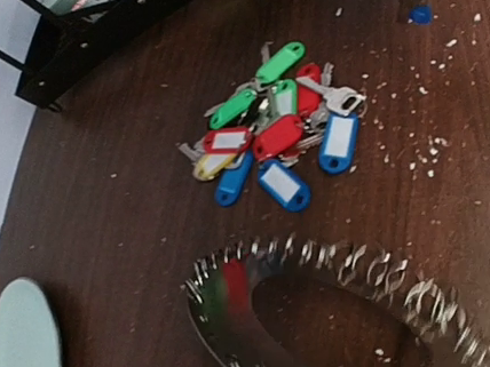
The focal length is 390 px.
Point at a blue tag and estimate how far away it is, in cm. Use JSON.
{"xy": [341, 129], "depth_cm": 26.0}
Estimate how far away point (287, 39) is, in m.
0.313
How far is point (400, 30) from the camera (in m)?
0.263
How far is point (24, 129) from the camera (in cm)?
53.1
